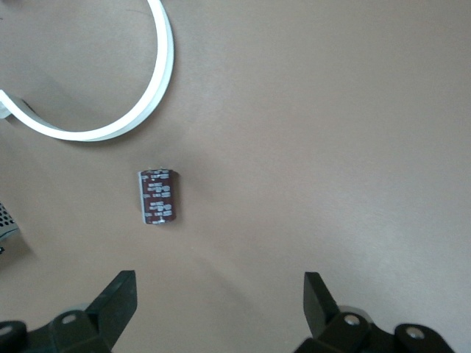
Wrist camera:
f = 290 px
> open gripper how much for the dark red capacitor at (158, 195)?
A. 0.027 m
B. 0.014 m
A
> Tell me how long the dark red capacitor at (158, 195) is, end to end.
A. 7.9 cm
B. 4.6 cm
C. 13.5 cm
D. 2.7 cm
B
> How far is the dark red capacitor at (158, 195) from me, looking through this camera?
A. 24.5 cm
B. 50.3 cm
A
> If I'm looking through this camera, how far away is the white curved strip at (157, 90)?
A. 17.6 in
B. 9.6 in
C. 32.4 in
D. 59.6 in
B
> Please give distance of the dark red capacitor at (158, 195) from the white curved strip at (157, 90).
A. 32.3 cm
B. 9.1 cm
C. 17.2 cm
B
